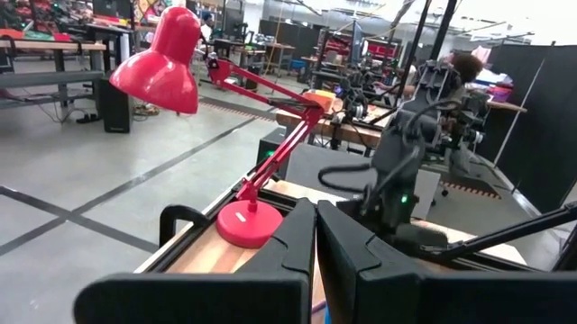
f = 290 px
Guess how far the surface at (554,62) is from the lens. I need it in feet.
I'd estimate 10.8 feet.
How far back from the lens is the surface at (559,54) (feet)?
10.7 feet from the camera.
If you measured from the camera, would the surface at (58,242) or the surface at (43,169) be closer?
Should be the surface at (58,242).
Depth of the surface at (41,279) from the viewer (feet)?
Depth: 4.7 feet.
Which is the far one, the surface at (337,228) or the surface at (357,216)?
My answer is the surface at (357,216).
